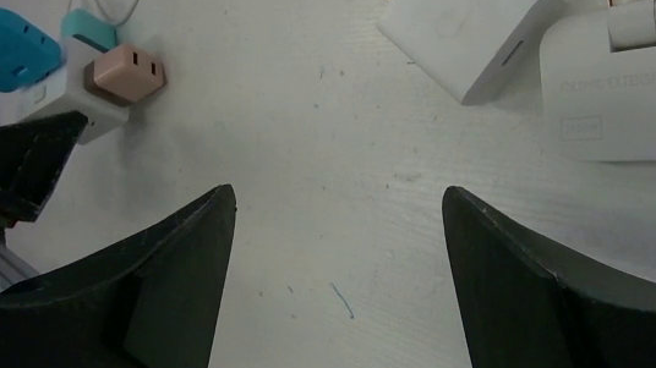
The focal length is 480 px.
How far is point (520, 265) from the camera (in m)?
0.09
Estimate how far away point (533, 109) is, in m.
0.20
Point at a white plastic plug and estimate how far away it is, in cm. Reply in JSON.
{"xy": [59, 94], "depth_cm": 34.7}
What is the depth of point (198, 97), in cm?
36.4
